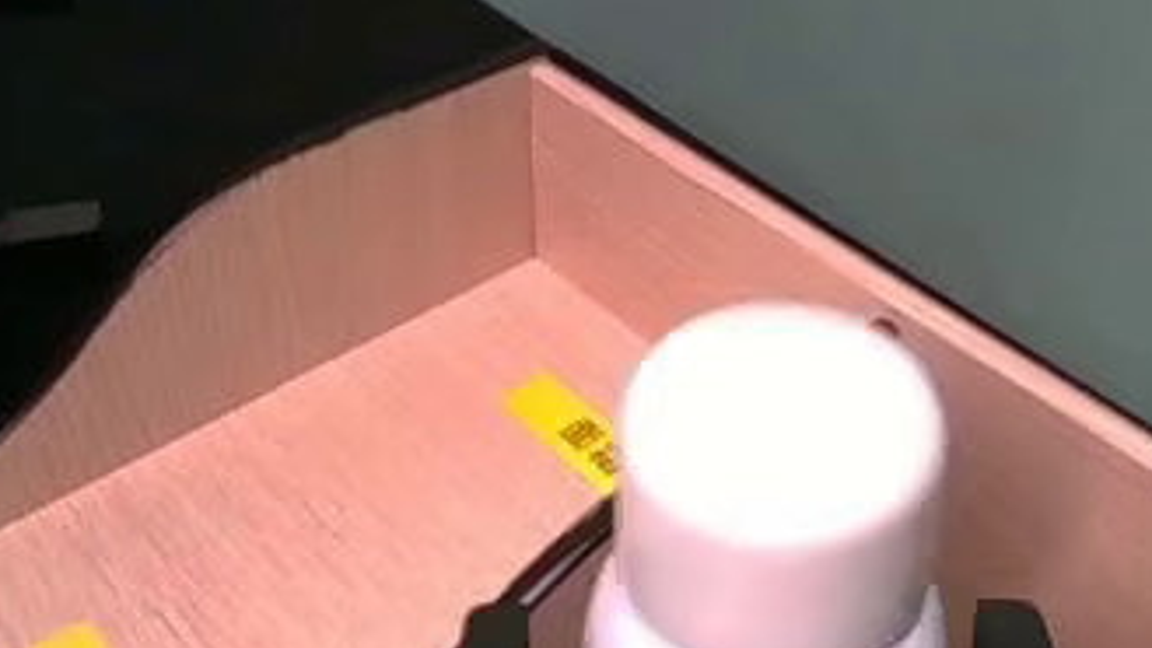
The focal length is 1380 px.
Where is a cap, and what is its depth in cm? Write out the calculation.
Location: (779, 422)
Endpoints: (622, 485), (937, 497)
Size in the image = √((937 − 622)² + (497 − 485)²) = 315 px
Actual size ≈ 3.2 cm
Depth = focal length × actual size ÷ size in the image = 1380 × 3.2 ÷ 315 = 14.0 cm
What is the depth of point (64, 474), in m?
0.269
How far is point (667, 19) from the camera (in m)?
0.537
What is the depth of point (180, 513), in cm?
27.0
